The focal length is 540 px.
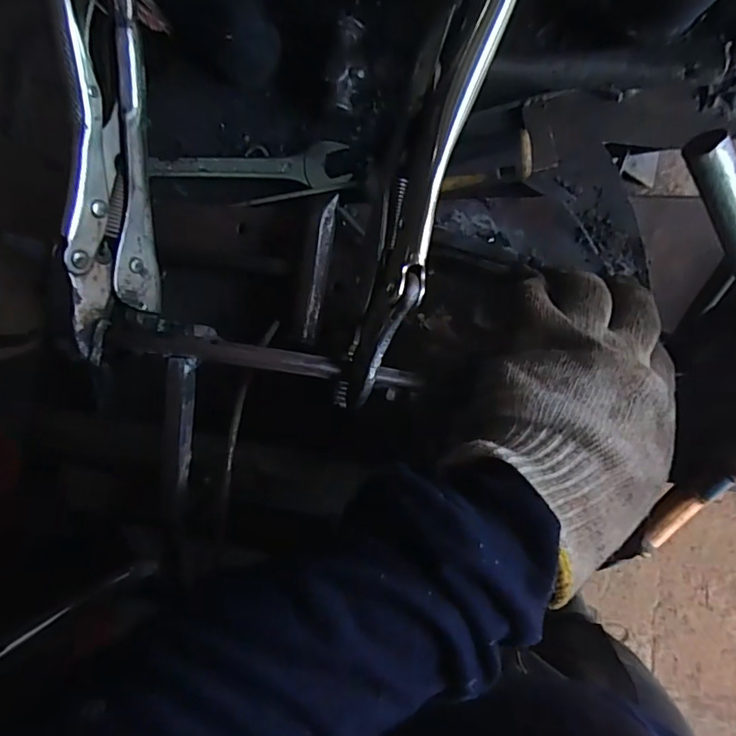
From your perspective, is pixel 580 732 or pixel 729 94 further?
pixel 729 94

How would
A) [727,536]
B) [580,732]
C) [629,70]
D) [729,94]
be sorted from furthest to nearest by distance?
[727,536] > [729,94] > [629,70] > [580,732]

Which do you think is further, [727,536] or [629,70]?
[727,536]

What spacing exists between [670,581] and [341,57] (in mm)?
1163

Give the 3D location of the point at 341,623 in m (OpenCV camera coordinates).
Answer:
(-0.009, 0.085, 0.181)

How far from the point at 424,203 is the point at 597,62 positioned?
177 mm

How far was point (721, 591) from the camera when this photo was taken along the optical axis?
108.4 centimetres

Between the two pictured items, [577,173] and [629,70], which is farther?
[577,173]

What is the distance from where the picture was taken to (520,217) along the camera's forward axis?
1.109ft

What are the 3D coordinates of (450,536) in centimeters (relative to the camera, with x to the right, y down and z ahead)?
(2.9, 5.9, 19.1)

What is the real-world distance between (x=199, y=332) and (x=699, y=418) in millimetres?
533

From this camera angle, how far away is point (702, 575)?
1090 millimetres

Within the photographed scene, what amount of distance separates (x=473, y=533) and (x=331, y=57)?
1.040ft

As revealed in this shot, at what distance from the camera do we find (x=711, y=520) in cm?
108.0

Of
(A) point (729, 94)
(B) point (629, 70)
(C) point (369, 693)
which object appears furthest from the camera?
(A) point (729, 94)

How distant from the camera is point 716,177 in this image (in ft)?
0.781

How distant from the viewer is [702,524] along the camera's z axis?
1082 mm

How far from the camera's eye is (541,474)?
0.213 meters

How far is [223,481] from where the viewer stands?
264mm

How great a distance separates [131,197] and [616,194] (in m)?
0.286

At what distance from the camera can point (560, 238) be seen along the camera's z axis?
0.332 m

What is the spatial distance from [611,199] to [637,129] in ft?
0.237

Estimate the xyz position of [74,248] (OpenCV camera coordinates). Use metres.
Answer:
(-0.129, -0.053, 0.239)
